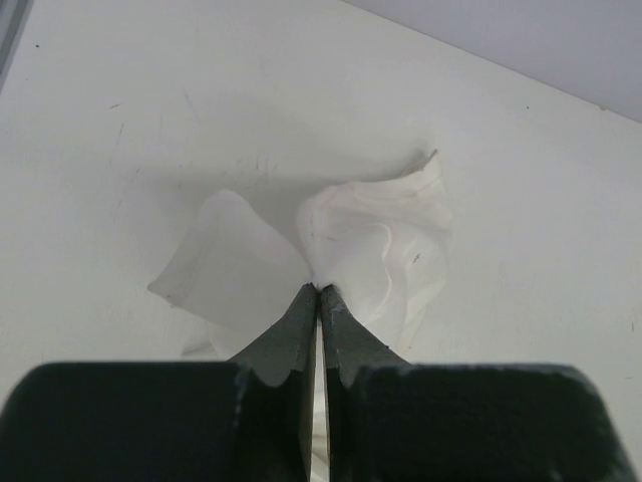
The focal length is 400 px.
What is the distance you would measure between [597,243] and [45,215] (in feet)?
2.179

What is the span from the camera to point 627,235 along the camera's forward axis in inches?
21.14

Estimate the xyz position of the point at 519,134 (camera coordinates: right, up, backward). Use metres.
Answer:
(0.257, 0.148, -0.510)

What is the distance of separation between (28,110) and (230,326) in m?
0.299

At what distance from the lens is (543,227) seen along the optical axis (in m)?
0.510

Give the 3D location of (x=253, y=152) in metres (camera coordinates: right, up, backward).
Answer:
(-0.077, 0.106, -0.438)

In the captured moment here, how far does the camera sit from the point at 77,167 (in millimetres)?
400

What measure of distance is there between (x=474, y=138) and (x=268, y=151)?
26.2 centimetres

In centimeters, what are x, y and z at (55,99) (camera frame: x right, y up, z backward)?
(-27.4, 15.1, -40.0)

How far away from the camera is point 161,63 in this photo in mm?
424

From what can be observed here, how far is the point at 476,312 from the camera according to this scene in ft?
1.583

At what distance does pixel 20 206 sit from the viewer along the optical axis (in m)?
0.387

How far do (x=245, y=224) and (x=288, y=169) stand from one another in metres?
0.088

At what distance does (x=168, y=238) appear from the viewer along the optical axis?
413 millimetres

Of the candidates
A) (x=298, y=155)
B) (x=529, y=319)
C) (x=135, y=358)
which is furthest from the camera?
(x=529, y=319)

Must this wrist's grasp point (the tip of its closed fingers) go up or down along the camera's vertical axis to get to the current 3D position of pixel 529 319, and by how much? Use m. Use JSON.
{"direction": "down", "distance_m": 0.075}

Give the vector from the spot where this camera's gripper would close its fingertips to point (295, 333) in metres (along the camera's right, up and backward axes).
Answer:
(-0.005, -0.004, 0.054)

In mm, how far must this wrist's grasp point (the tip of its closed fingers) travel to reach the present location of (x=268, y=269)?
231

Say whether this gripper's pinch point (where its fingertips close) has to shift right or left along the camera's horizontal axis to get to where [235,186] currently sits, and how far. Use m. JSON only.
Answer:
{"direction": "left", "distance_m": 0.094}

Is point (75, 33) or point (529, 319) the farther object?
point (529, 319)

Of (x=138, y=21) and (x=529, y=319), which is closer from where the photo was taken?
(x=138, y=21)

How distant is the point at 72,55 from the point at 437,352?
0.519 meters

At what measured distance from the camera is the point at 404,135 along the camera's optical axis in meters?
0.477

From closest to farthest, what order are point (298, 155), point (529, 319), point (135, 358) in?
point (135, 358) → point (298, 155) → point (529, 319)

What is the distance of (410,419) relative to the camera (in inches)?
1.22

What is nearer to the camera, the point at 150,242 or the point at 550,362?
the point at 150,242
